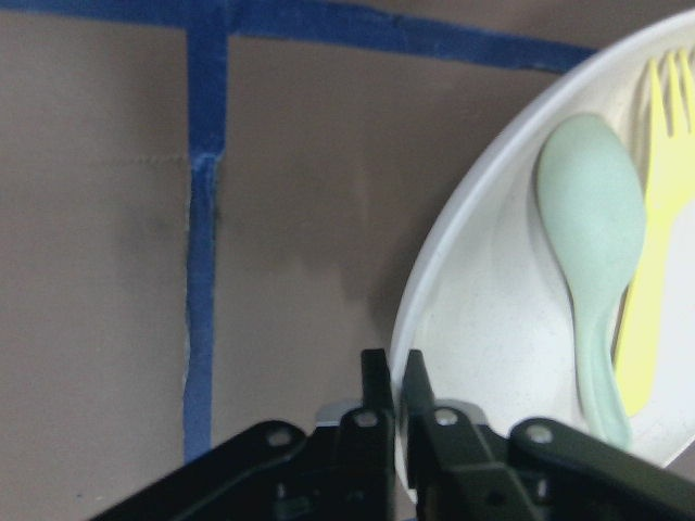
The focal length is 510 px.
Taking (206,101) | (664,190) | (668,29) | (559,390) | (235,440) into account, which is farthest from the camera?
(559,390)

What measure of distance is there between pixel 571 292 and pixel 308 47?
0.13 m

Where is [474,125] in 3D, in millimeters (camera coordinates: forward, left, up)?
(172, -40, 45)

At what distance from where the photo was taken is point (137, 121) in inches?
5.34

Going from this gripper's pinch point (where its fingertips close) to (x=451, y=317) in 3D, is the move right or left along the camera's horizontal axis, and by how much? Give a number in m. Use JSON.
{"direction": "right", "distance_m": 0.021}

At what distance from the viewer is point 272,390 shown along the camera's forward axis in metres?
0.20

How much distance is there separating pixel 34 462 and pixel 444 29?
198 mm

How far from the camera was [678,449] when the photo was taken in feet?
0.76

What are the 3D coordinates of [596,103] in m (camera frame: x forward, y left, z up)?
(0.166, -0.079, 0.051)

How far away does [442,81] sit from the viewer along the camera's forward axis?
0.528 ft

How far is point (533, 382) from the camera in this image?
8.01 inches

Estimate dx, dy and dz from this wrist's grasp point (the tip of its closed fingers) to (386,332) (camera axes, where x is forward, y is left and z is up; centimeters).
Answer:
(4.3, 0.0, 0.9)

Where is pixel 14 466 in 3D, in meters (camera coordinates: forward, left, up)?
(0.173, 0.117, -0.071)

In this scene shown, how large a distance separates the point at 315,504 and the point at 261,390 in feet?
0.39

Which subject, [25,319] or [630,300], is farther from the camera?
[630,300]

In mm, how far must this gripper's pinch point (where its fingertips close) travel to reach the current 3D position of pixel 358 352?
45

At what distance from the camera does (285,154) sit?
0.15m

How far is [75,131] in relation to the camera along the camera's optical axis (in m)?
0.13

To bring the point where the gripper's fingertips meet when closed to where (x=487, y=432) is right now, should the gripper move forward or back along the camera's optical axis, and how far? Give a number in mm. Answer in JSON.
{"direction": "back", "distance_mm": 51}

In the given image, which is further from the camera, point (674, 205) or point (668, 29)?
point (674, 205)

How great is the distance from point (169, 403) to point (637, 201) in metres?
0.18

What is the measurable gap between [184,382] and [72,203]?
74 mm

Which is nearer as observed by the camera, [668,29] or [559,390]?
[668,29]

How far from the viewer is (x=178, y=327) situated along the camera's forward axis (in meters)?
0.17

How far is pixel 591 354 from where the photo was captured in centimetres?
20.6

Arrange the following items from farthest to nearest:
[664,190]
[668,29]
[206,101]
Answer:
1. [664,190]
2. [668,29]
3. [206,101]

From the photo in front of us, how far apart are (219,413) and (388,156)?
0.11 m
